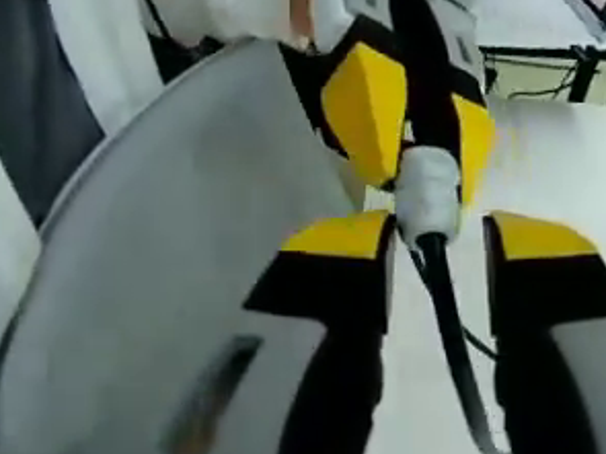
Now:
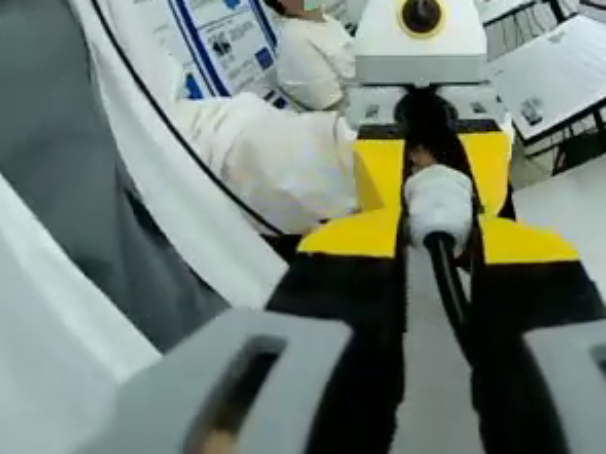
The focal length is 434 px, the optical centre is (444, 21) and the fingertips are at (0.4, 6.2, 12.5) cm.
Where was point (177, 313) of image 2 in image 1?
[28, 101]
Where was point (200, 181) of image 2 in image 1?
out of view
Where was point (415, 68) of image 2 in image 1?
out of view
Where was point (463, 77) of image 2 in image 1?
out of view
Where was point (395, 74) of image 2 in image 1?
out of view
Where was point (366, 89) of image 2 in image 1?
out of view
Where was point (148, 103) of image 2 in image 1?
out of view
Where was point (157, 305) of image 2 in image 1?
[8, 87]
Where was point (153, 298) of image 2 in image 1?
[6, 78]
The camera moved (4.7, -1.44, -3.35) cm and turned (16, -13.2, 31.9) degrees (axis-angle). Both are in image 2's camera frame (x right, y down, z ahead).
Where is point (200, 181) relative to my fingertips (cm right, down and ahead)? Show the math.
In image 1: out of view, so can't triangulate
Depth by eye: about 26.7 cm
Right of the camera: about -18.0 cm
Down from the camera: about 11.9 cm
Offset = (right, down, depth) - fingertips = (-18.0, 11.9, 26.7) - (0.4, 6.2, 12.5) = (-18.4, 5.7, 14.2) cm
Between the fingers? no
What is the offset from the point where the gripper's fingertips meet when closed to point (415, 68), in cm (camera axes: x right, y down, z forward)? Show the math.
In image 1: out of view, so can't triangulate
Depth by eye: about 25.0 cm
Right of the camera = (x - centre x) * depth / focal length = (415 - 444) * 25.0 / 434 = -1.7 cm
Down from the camera = (y - centre y) * depth / focal length = (68 - 21) * 25.0 / 434 = 2.7 cm
Offset = (right, down, depth) - fingertips = (-1.7, 2.7, 25.0) - (0.4, 6.2, 12.5) = (-2.1, -3.5, 12.5) cm
Between the fingers? no
